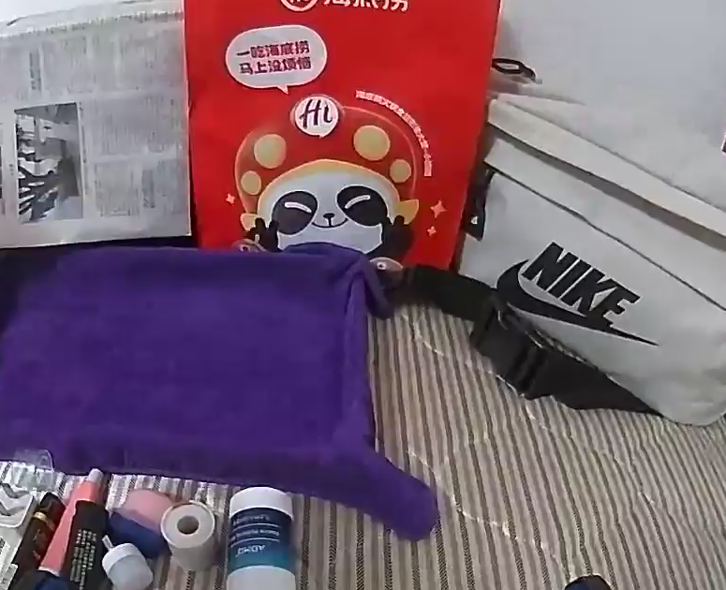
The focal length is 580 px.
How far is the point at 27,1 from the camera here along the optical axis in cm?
43.4

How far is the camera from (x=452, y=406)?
40.7cm

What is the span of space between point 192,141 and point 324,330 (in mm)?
187

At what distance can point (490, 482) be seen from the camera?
352 mm

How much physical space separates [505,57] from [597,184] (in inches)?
7.01

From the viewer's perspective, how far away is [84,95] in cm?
41.3

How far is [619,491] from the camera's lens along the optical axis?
13.99 inches

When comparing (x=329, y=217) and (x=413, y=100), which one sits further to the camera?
(x=329, y=217)

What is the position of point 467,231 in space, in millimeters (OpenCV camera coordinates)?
(90, -56, 494)

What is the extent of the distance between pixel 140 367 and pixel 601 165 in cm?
36.8

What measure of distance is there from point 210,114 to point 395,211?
0.552 feet

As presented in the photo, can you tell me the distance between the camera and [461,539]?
31.5 cm

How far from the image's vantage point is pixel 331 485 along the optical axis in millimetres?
321

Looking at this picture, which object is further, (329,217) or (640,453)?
(329,217)

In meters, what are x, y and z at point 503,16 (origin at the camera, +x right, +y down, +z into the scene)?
(0.131, -0.263, 0.481)

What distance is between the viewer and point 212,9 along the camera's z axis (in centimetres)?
38.0

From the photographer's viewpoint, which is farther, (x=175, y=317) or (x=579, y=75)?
(x=579, y=75)

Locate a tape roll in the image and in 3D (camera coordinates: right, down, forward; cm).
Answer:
[193,529], at (-9.2, 12.5, 28.4)

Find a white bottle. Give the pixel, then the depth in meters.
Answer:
(261,562), 0.259 meters

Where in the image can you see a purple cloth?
(163, 364)
